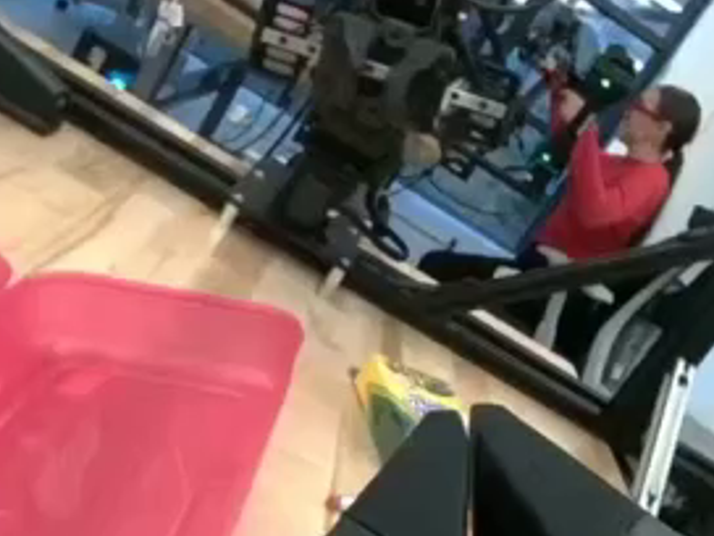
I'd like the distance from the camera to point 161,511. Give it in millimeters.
I'd say 365 millimeters.
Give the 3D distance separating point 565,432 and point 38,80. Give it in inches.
Just about 21.2 inches.
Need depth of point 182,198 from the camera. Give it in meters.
0.737 meters.
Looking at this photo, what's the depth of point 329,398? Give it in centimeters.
About 56.3 centimeters.
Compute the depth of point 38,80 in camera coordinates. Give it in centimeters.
Maybe 67.9 centimeters.
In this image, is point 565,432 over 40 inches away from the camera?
No.
